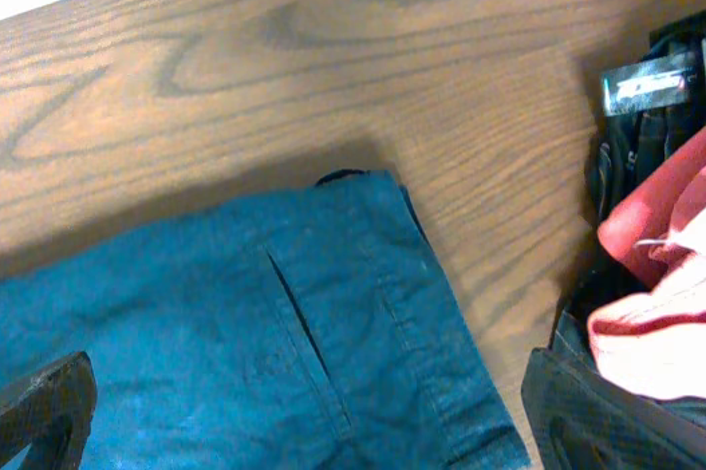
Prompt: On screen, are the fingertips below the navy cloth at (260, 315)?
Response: Yes.

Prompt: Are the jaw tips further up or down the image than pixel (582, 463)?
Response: Up.

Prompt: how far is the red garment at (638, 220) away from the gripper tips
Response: Roughly 27.1 cm.

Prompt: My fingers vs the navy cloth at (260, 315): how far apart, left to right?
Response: 3.0 cm left.

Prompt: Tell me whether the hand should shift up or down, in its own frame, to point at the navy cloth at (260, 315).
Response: Down.

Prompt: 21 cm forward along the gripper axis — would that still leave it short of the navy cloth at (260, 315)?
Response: No.

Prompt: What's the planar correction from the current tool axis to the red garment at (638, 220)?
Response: 20.5 cm right, then 3.6 cm down.

